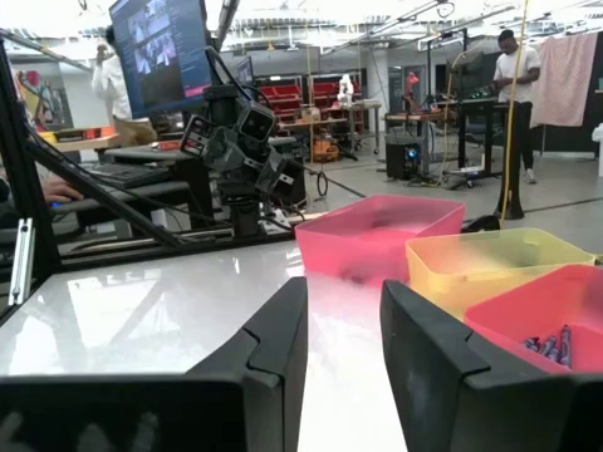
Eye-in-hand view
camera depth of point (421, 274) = 46cm
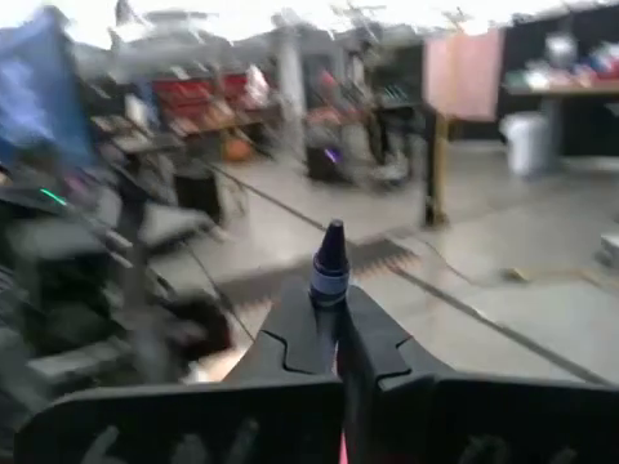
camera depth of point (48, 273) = 27cm
